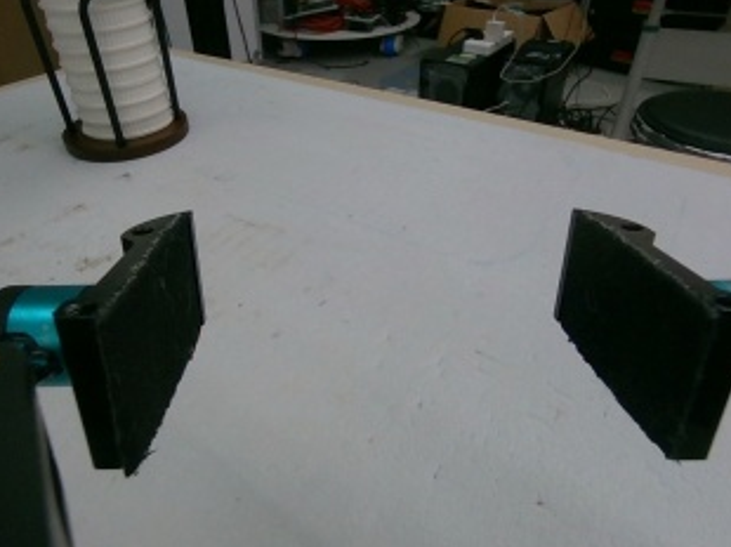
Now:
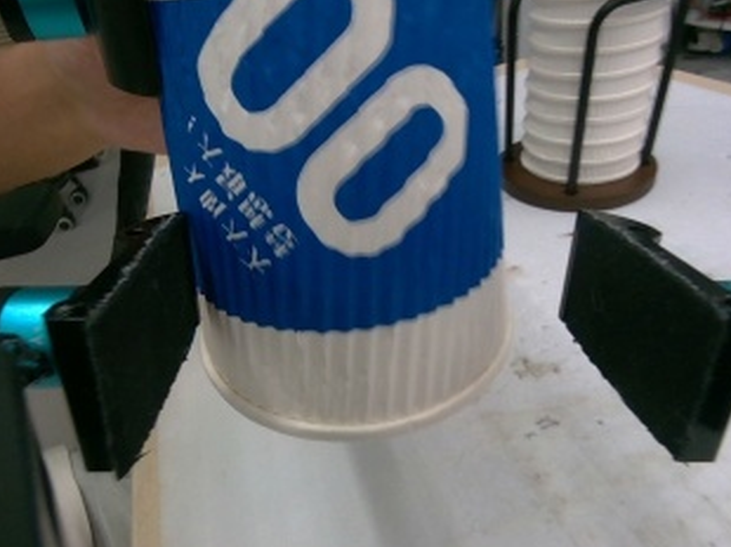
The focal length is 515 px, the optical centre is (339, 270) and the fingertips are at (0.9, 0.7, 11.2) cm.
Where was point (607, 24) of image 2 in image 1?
[92, 9]
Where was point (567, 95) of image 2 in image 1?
[87, 67]
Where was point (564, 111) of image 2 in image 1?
[91, 81]
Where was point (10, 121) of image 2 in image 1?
out of view
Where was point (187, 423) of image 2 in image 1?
out of view
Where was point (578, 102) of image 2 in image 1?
[97, 71]
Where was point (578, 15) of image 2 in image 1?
[68, 2]
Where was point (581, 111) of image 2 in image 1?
[102, 79]
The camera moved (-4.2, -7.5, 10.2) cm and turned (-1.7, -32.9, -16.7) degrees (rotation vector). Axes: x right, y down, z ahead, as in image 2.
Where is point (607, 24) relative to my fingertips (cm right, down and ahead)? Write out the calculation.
In image 1: (92, 9)
Lens distortion: small
With the camera's turn undone = (92, 9) rotated by (1.7, 32.9, 16.7) degrees = (482, -11)
Shift in x = 482 − 607 = -125 px
Pixels from centre = 482 − 339 = 143 px
Depth = (focal length × move right − pixels from centre × move ahead) ÷ shift = (515 × (-4.2) − 143 × 10.2) ÷ (-125) = (-2163 − 1458.6) ÷ (-125) = -3621.6 ÷ (-125) = 29.0 cm
Right of the camera ≈ 15.3 cm
Down from the camera ≈ -14.0 cm
From the fingertips = (right, down, depth) − fingertips = (15.3, -14.0, 29.0) − (0.9, 0.7, 11.2) = (14.4, -14.7, 17.8) cm
Between the fingers? no
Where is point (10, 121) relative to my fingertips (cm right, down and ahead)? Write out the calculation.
In image 1: out of view, so can't triangulate
Depth ≈ 25.6 cm
Right of the camera ≈ -16.5 cm
Down from the camera ≈ -7.5 cm
From the fingertips = (right, down, depth) − fingertips = (-16.5, -7.5, 25.6) − (0.9, 0.7, 11.2) = (-17.4, -8.2, 14.4) cm
Between the fingers? no
